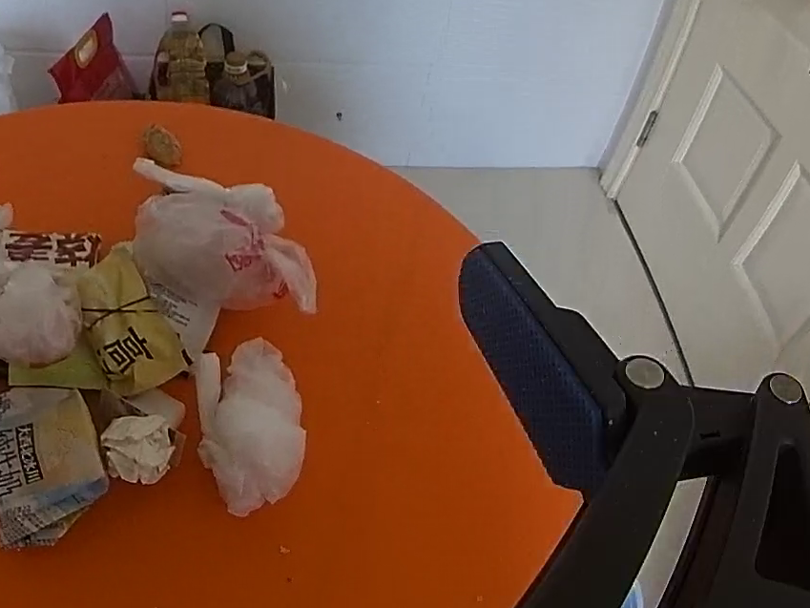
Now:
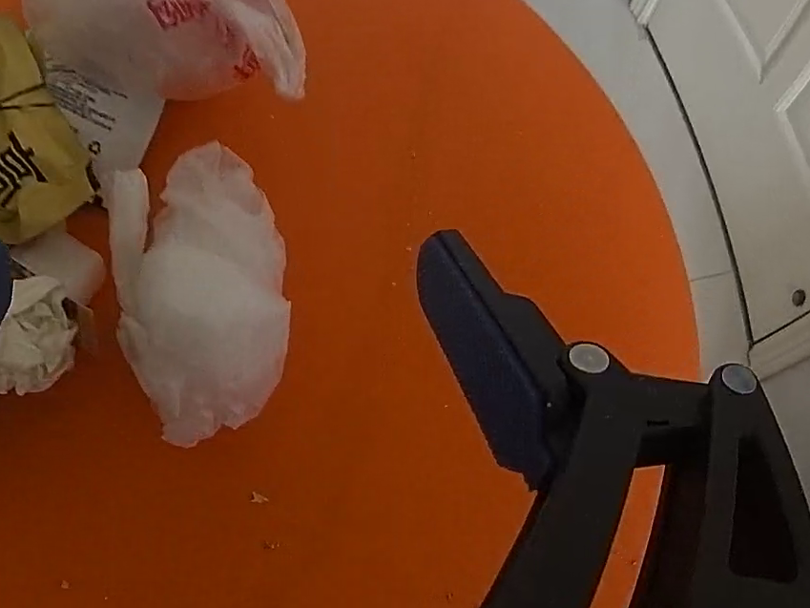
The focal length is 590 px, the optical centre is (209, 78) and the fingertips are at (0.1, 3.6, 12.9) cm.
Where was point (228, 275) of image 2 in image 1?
[269, 413]
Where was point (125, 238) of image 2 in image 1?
[207, 394]
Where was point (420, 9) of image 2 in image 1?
[394, 243]
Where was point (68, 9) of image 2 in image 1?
[168, 250]
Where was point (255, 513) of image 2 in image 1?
[282, 559]
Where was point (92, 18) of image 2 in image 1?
[185, 258]
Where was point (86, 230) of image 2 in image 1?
[178, 389]
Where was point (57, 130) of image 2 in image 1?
[161, 328]
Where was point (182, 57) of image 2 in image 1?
[241, 286]
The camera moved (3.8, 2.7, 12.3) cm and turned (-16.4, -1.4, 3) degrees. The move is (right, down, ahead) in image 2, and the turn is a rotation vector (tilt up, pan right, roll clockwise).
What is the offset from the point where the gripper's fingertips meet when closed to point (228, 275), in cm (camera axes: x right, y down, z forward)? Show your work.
Match in image 1: (269, 413)
Lens distortion: too large to triangulate
Depth by eye ≈ 15.6 cm
Right of the camera ≈ 0.5 cm
Down from the camera ≈ 5.4 cm
Offset = (right, down, depth) − fingertips = (0.5, 5.4, 15.6) − (0.1, 3.6, 12.9) = (0.4, 1.8, 2.7) cm
Would the fingertips close on that exact spot? no
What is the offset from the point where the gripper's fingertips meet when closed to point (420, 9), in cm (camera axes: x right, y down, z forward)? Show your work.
Match in image 1: (394, 243)
Lens distortion: too large to triangulate
Depth by eye ≈ 27.2 cm
Right of the camera ≈ 10.2 cm
Down from the camera ≈ -3.4 cm
Offset = (right, down, depth) − fingertips = (10.2, -3.4, 27.2) − (0.1, 3.6, 12.9) = (10.1, -7.0, 14.3) cm
Would the fingertips close on that exact spot? no
